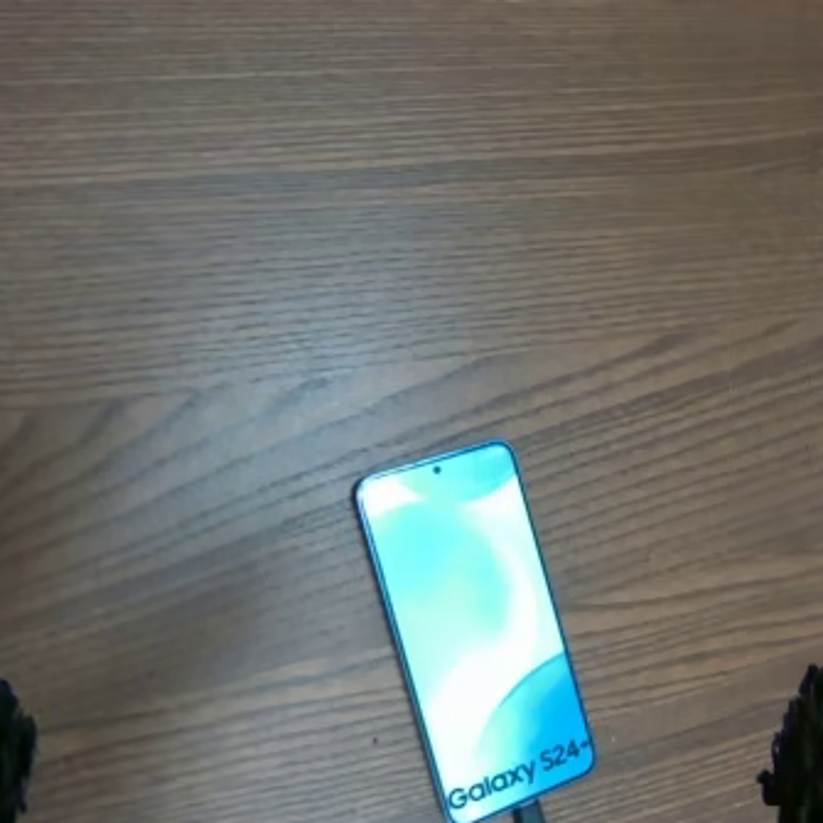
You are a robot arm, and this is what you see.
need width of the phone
The true width of the phone is 74 millimeters.
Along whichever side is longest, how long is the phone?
A ruler laid along the phone would read about 158 millimeters.
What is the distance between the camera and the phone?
The depth of the phone is 351 millimeters.
